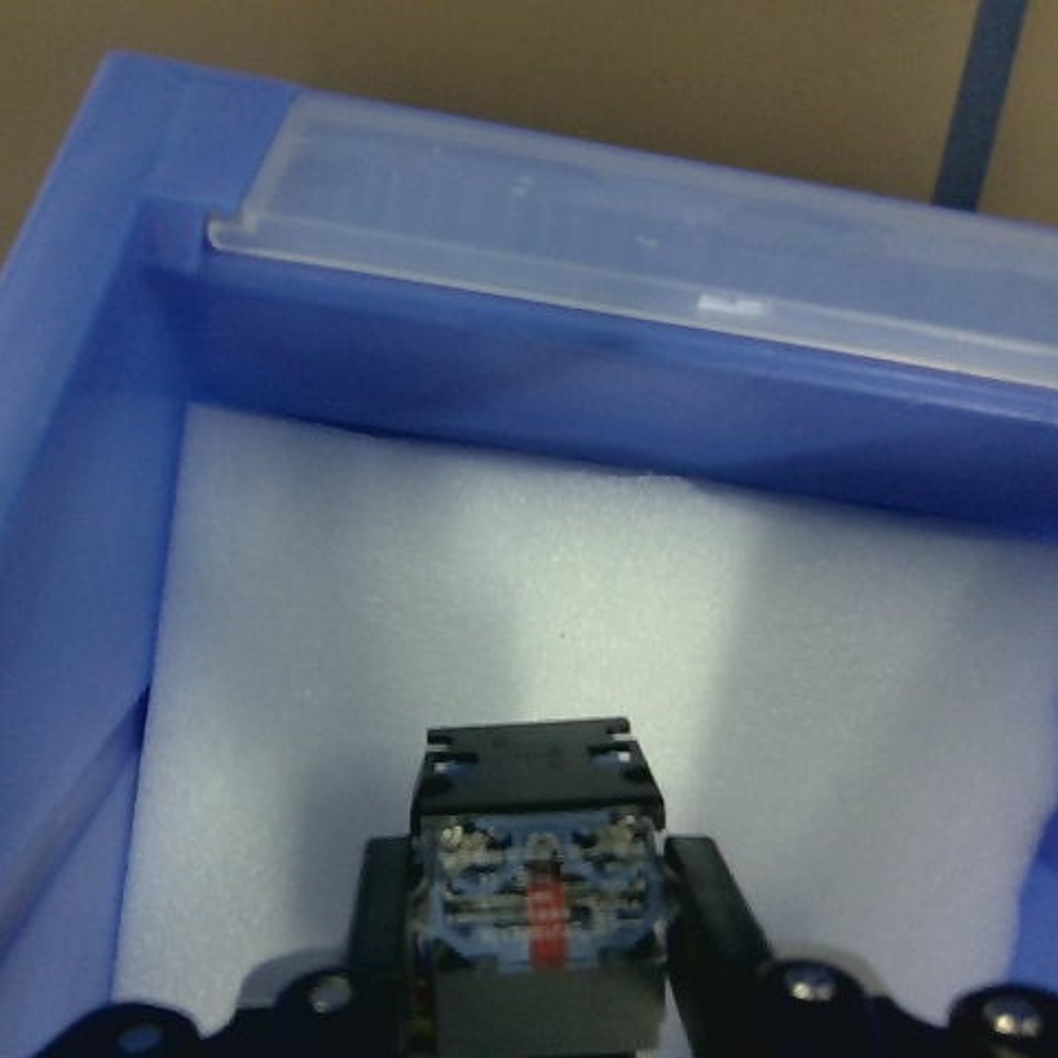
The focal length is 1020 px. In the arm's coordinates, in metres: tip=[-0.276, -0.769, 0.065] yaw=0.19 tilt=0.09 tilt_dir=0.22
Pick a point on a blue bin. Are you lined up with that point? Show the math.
Blue bin: pixel (254, 243)
Going straight down, the gripper lands at: (539, 900)
Offset right in the image ≈ -0.039 m
Offset up in the image ≈ 0.098 m
Image right, in the arm's axes = (cos(yaw), sin(yaw)) = (cos(0.19), sin(0.19)) = (0.982, 0.189)
Image up, in the arm's axes = (-sin(yaw), cos(yaw)) = (-0.189, 0.982)
Move = offset right × image right + offset up × image up = -0.039 × (0.982, 0.189) + 0.098 × (-0.189, 0.982) = (-0.057, 0.089) m
Goal = tip + move = (-0.276, -0.769) + (-0.057, 0.089) = (-0.333, -0.680) m
Distance to move = √((-0.057)² + 0.089²) = 0.106 m
Lined up (within 0.02 m)? 0.106 ≥ 0.02, so no
